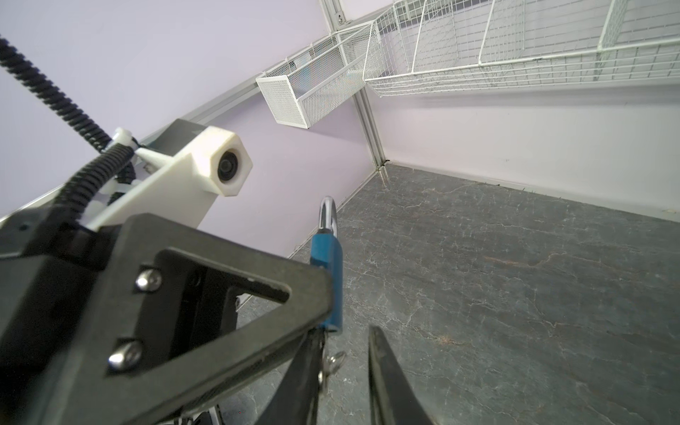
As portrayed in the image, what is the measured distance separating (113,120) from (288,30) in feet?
1.322

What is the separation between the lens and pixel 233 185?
156 millimetres

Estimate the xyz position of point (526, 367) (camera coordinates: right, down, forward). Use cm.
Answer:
(24.8, 20.8, 32.4)

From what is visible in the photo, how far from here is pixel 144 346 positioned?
75mm

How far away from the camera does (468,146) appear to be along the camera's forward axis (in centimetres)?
60.4

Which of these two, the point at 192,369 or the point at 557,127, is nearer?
the point at 192,369

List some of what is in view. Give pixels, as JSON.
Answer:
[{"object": "small silver key", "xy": [333, 362]}]

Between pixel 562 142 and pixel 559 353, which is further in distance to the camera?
pixel 562 142

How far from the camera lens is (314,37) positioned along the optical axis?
620 millimetres

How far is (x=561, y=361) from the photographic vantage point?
315 millimetres

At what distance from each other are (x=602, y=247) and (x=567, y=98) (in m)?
0.243

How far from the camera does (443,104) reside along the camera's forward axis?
59.0 cm

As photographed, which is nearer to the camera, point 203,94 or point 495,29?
point 495,29

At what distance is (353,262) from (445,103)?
0.426 m

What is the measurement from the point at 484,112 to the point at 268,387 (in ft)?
2.240

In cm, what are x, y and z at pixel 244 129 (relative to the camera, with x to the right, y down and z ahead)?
(-23.7, -16.8, 57.1)

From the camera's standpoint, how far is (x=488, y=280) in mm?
422

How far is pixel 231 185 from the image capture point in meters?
0.154
